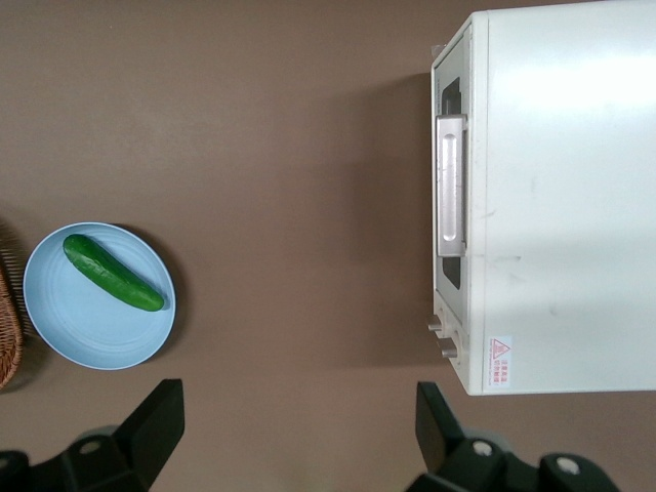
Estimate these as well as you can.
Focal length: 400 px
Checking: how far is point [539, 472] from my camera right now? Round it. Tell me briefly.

Approximately 9cm.

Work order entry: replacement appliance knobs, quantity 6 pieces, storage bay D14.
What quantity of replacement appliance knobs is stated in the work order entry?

The work order entry states a quantity of 6 pieces.

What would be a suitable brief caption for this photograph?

Cucumber on a plate beside an appliance

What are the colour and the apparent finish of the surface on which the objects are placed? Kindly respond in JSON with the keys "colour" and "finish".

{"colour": "brown", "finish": "smooth and plain"}

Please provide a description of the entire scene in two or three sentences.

A light blue plate holding a green cucumber rests on a plain brown surface, with part of a brown woven object visible at the left edge. A white, oven-like appliance with a handle on its front stands at the right. Two black gripper parts extend into view from the bottom of the image.

